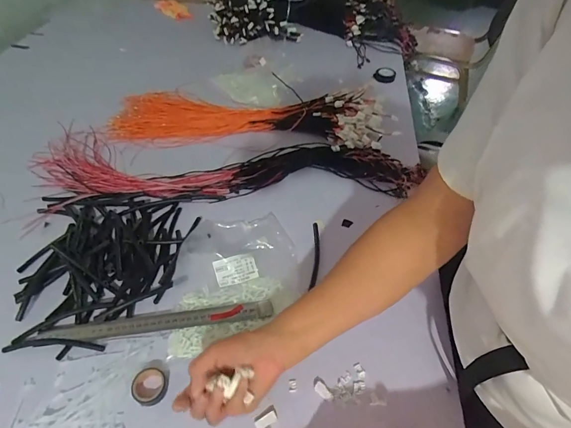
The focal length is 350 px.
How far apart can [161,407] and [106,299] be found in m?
0.186

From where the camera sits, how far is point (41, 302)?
520 millimetres

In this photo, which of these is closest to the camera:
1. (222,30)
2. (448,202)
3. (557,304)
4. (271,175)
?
(557,304)

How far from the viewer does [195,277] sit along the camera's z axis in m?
0.546

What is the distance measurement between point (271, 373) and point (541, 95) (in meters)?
0.350

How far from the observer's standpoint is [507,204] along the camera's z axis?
0.228 meters

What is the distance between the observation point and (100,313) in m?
0.495

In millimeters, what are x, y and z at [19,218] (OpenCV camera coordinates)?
(-484, 8, 628)

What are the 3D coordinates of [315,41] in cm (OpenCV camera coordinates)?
(9.5, -55.4, 110.9)

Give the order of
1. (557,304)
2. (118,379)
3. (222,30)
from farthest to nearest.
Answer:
(222,30)
(118,379)
(557,304)

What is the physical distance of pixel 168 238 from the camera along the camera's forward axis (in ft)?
1.988

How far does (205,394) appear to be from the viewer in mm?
376

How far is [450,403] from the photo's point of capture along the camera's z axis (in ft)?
1.417

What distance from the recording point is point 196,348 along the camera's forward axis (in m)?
0.467

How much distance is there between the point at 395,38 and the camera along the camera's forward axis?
113.8cm

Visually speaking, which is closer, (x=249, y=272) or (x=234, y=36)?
(x=249, y=272)

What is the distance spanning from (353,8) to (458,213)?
3.861 ft

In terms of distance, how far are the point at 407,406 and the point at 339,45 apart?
3.286ft

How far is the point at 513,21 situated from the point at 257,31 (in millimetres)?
974

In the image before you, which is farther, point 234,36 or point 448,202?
point 234,36

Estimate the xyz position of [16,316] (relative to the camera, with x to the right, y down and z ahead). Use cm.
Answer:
(-39.5, 15.0, 50.6)

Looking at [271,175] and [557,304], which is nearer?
[557,304]

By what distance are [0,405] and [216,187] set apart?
0.436m
